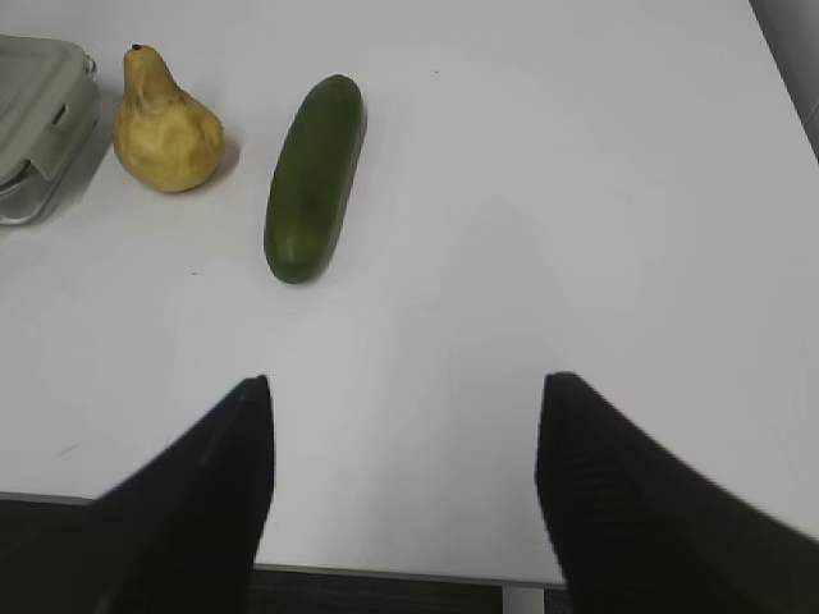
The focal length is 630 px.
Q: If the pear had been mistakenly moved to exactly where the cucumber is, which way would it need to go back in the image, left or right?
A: Left.
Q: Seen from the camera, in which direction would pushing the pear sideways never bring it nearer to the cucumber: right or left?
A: Left.
